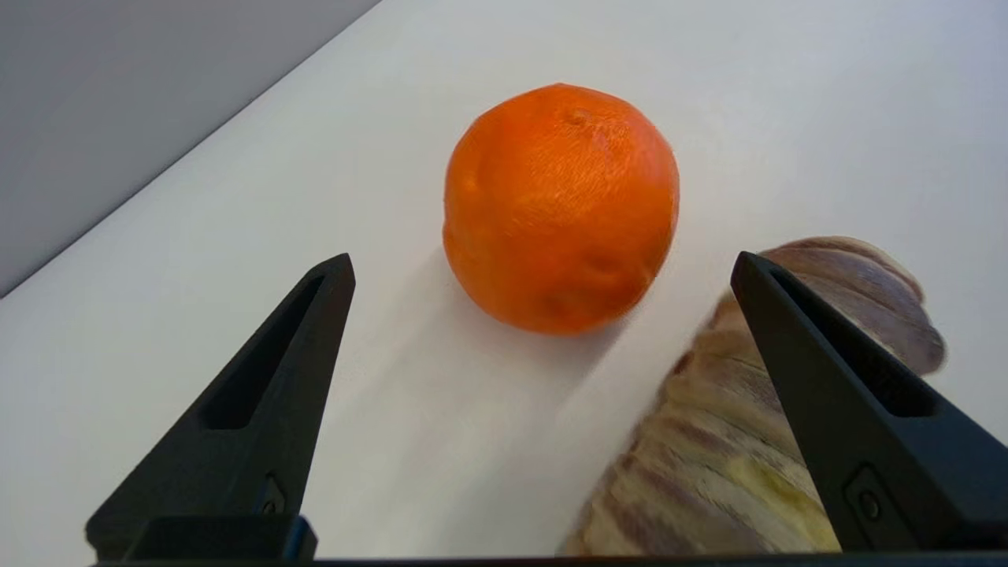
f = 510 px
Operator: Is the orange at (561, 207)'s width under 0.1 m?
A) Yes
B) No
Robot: A) Yes
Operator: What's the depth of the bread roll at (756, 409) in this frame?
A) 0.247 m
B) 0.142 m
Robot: B) 0.142 m
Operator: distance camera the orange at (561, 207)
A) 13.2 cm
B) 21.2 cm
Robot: A) 13.2 cm
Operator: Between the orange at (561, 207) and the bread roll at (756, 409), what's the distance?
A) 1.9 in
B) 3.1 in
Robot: B) 3.1 in
